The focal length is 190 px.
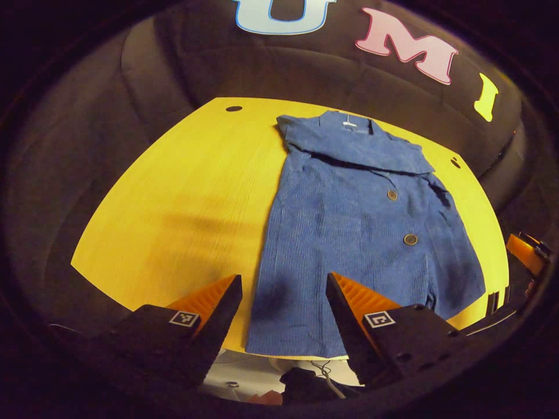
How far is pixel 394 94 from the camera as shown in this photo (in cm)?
45.0

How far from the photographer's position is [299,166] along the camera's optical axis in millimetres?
334

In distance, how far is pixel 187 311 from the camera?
7.9cm

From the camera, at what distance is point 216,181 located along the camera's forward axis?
30.9 centimetres

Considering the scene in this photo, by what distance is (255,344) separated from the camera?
0.150 m

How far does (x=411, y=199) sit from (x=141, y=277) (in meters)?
0.483

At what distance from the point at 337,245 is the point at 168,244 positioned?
0.778 feet

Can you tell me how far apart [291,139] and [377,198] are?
0.219 meters

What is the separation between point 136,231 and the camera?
0.767ft

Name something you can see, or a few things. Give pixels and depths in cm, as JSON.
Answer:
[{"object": "yellow wooden table", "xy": [190, 192], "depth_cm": 29.1}]

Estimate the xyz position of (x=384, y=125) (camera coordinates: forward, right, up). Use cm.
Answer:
(56.2, 39.8, 36.6)

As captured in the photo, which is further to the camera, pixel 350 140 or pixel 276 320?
pixel 350 140

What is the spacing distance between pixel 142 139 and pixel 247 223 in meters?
0.837

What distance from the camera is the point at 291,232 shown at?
0.813 ft

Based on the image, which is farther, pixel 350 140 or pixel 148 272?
pixel 350 140

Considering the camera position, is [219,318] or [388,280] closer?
[219,318]

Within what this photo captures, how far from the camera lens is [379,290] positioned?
19.1 centimetres

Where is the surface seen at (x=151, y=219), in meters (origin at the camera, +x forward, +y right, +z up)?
(0.251, -0.209, -0.018)
